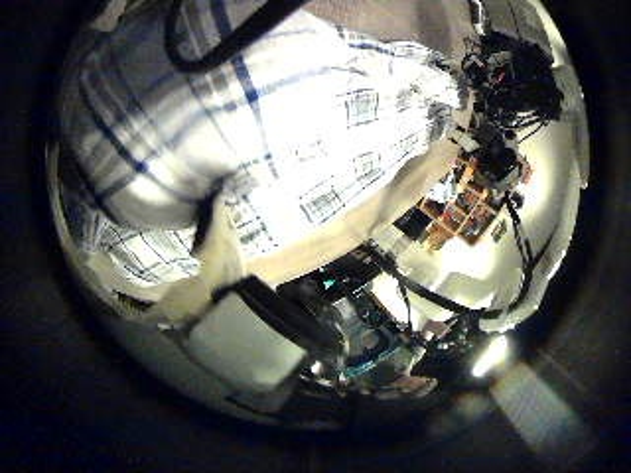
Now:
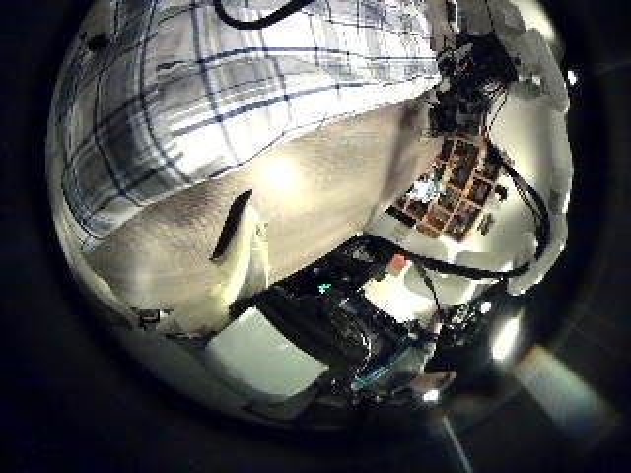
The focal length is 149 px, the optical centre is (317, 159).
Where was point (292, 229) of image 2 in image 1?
[297, 251]
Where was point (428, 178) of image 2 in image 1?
[446, 180]
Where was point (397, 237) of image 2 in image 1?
[397, 248]
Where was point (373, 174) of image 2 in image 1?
[371, 205]
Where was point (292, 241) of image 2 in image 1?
[298, 257]
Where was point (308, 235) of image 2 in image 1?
[310, 253]
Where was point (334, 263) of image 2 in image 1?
[339, 263]
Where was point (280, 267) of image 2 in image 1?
[289, 272]
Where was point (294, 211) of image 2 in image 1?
[298, 241]
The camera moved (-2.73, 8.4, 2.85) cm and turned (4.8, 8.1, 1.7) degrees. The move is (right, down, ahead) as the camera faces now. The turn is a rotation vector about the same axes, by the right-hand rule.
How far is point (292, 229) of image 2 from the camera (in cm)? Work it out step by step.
In image 1: (297, 251)
Lens distortion: too large to triangulate
Depth ≈ 17.3 cm
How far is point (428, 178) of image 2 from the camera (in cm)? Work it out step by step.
In image 1: (446, 180)
Lens distortion: too large to triangulate
Depth ≈ 144.1 cm
